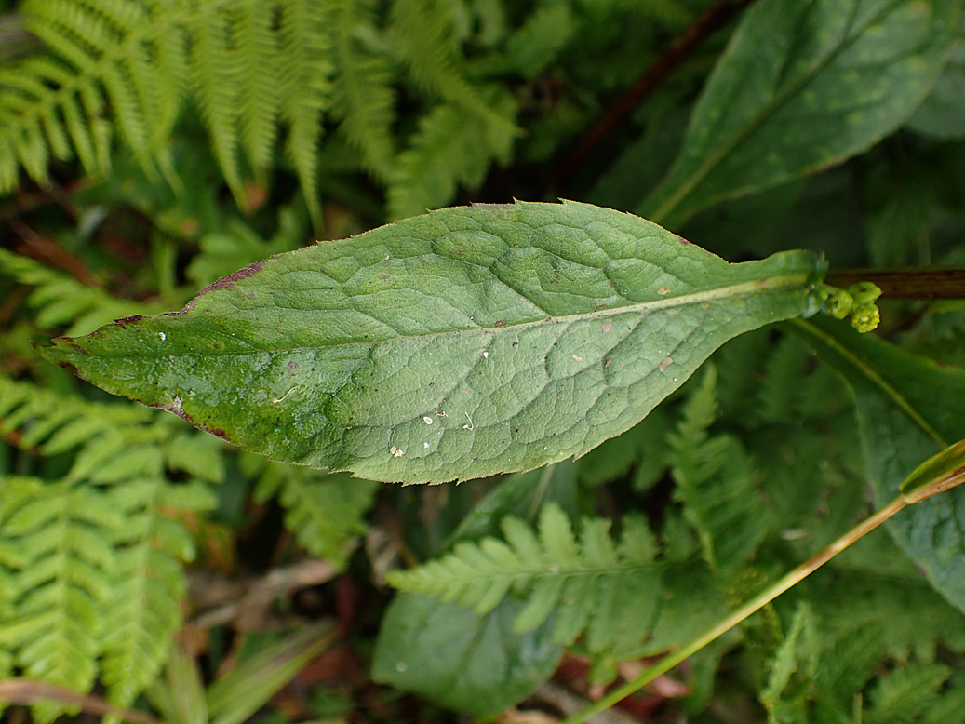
Let me check the distance from the green flower bud cluster at (853, 304) to the fern leaflet at (553, 576). (Unit: cm) Just the number.
6.0
So how far away from us is the green flower bud cluster in this picture (cm)? Just the number.
8.8
